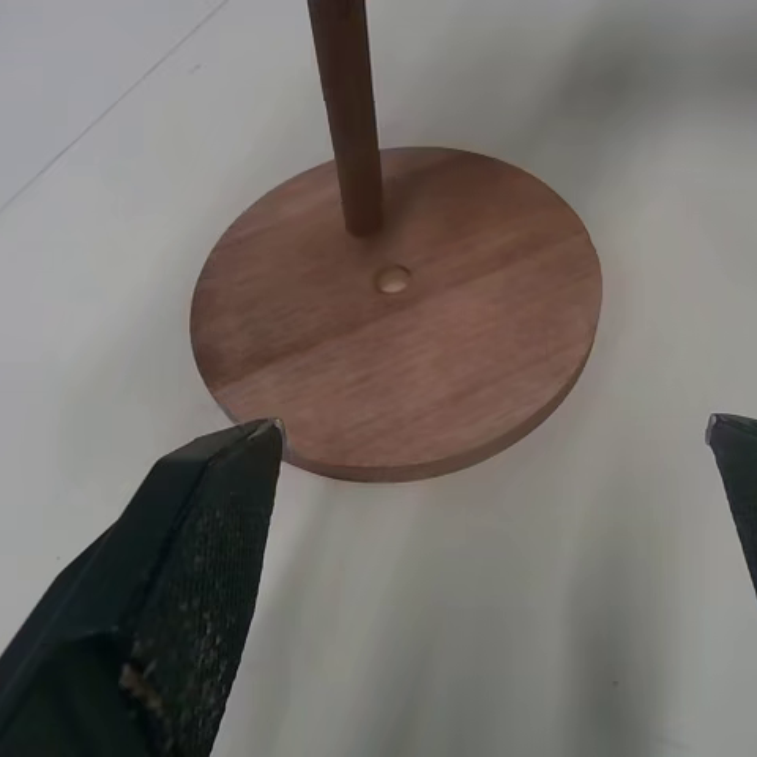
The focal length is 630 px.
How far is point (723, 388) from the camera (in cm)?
19.1
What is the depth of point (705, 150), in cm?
24.8
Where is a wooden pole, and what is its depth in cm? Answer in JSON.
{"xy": [339, 32], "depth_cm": 14.2}
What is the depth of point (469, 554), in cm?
17.1
